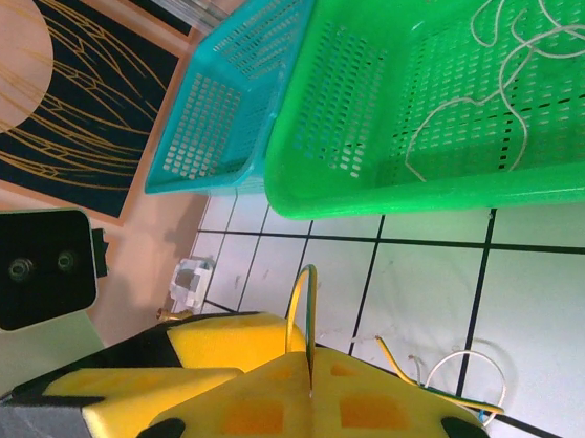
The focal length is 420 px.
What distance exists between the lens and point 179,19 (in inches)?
29.50

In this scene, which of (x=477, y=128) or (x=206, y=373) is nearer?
(x=206, y=373)

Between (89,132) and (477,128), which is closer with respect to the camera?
(477,128)

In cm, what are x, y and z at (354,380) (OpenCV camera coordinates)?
(1.1, 3.0, 7.5)

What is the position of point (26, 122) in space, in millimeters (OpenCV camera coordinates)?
(-397, -145, 622)

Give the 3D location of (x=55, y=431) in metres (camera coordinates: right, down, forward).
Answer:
(-0.058, 0.052, 0.101)

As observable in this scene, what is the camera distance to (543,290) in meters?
0.23

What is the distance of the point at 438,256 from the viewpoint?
298mm

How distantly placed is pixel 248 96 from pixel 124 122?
21.4 cm

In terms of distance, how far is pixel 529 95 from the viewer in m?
0.28

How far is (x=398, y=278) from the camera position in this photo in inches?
12.62

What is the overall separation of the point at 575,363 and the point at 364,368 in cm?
19.1

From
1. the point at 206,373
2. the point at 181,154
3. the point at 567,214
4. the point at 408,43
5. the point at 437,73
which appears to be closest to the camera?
the point at 206,373

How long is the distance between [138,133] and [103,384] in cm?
66.0

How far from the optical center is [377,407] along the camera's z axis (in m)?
0.07

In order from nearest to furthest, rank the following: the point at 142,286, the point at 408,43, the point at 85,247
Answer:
the point at 85,247 → the point at 408,43 → the point at 142,286

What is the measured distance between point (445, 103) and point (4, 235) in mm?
307

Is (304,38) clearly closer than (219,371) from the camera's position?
No

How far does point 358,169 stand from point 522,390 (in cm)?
21.6

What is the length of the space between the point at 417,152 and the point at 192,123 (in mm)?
425

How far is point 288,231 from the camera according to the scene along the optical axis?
0.47 m

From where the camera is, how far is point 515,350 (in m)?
0.23

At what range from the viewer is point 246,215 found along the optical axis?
1.850 feet
